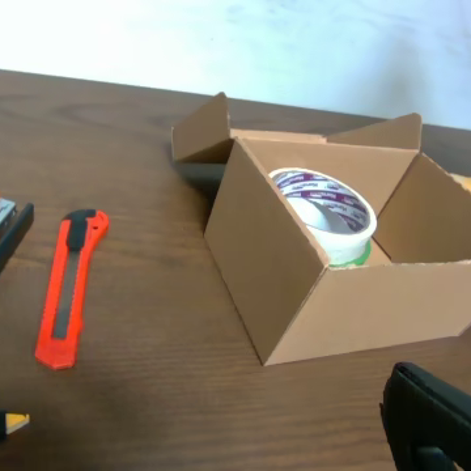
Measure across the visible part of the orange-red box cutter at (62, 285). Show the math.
Physical size ≈ 2.5 cm
Endpoints: (48, 282), (84, 291)
Apparent size = √((84 - 48)² + (291 - 282)²) = 37 px
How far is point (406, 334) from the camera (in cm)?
30.8
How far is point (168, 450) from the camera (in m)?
0.230
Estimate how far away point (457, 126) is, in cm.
77.8
